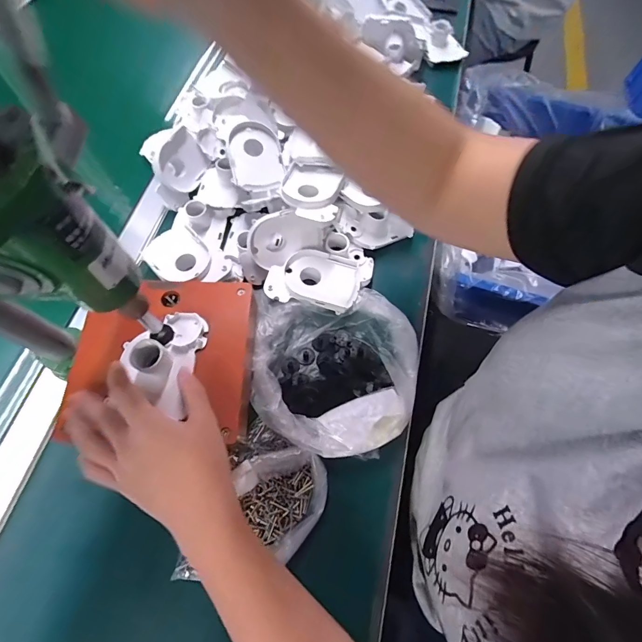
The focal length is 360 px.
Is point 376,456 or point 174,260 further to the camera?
point 174,260

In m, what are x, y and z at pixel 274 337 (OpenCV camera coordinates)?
(-0.049, 0.017, 0.376)

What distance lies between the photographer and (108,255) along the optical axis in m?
0.203

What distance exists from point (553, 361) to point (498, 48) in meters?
1.176

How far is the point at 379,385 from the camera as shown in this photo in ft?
1.194

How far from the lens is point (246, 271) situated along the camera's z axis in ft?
1.362

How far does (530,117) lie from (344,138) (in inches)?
31.11

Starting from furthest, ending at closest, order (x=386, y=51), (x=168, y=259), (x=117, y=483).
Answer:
(x=386, y=51), (x=168, y=259), (x=117, y=483)

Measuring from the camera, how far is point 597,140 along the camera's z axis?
0.210 metres

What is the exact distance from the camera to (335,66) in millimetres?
201

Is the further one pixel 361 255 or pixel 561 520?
pixel 361 255

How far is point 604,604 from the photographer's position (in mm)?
158

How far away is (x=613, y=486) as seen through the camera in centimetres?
19.5

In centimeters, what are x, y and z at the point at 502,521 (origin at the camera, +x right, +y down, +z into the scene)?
(11.9, 13.2, 23.5)

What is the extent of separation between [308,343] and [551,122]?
2.638ft

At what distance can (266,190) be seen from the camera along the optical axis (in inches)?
16.93

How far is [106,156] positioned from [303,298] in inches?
35.60

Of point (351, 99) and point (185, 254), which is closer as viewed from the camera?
point (351, 99)

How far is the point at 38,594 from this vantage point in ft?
0.992

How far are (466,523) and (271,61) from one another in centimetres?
31.4

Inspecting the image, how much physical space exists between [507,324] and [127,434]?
1.959 feet

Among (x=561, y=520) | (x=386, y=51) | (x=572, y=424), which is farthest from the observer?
(x=386, y=51)

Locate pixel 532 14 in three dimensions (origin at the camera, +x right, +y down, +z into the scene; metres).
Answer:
(0.550, -0.797, 0.931)
